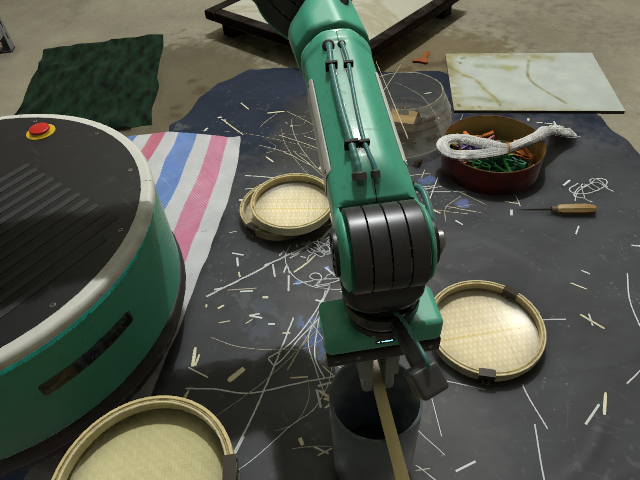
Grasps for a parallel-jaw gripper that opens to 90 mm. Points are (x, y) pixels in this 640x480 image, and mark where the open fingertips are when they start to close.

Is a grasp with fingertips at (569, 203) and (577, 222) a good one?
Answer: Yes

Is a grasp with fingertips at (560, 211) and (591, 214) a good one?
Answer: No

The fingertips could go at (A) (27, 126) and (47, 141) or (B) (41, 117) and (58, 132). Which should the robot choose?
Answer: A

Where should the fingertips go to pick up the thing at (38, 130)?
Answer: [[23, 137], [56, 126]]

